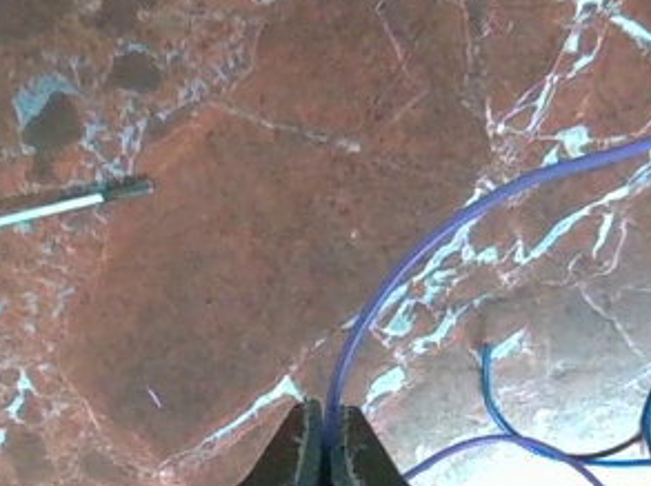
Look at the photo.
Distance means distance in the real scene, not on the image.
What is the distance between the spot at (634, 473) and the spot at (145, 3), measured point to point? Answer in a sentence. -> It comes to 19 cm.
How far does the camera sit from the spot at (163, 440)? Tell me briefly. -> About 25 cm.
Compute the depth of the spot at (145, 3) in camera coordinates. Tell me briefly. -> Somewhere near 23 cm.
